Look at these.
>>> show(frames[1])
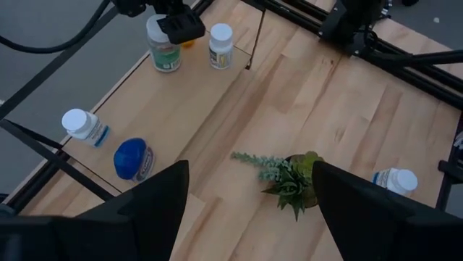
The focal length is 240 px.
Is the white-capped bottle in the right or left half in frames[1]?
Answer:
left
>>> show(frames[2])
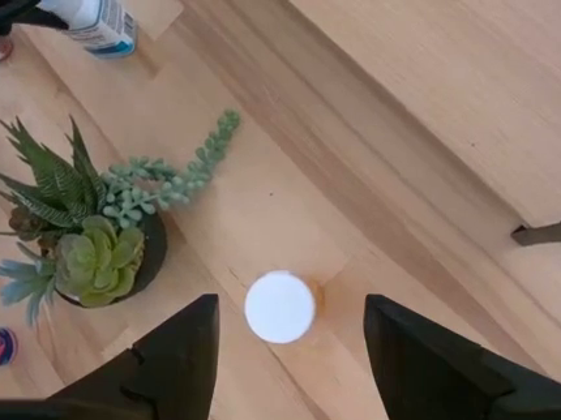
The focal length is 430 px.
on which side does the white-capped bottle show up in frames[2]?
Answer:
left
